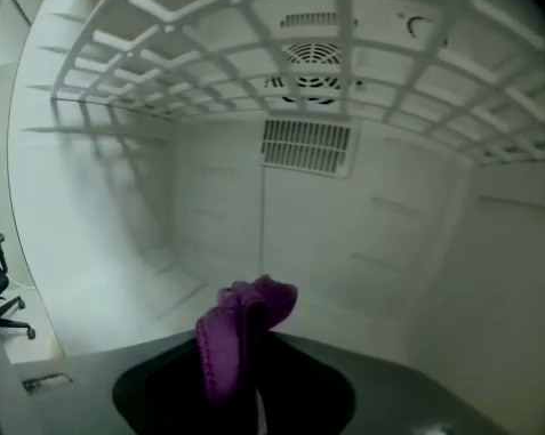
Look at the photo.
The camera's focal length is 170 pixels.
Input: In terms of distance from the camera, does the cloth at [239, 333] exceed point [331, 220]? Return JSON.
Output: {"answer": false}
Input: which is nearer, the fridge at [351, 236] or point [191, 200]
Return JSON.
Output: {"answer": "fridge at [351, 236]"}
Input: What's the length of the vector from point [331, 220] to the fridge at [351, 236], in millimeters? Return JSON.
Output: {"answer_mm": 25}
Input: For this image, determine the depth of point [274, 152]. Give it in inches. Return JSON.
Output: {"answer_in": 7.3}
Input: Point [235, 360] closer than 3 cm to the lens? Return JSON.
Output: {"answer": false}
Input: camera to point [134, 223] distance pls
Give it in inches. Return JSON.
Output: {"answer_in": 7.0}
